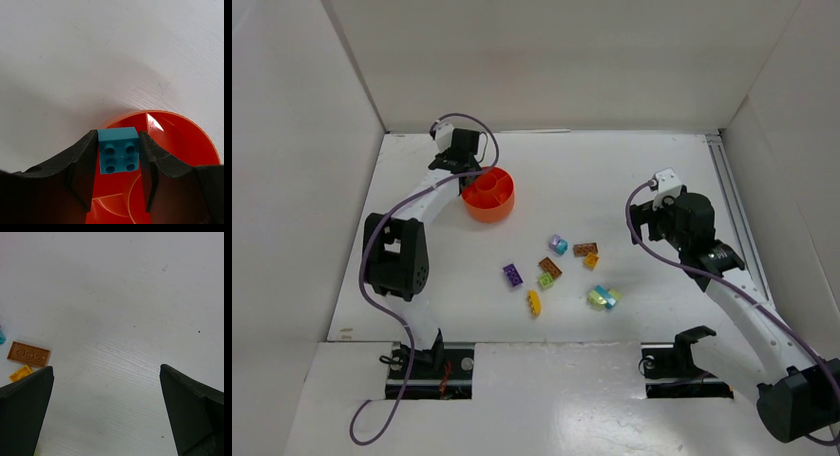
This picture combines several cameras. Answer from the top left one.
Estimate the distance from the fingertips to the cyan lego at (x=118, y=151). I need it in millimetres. 17 mm
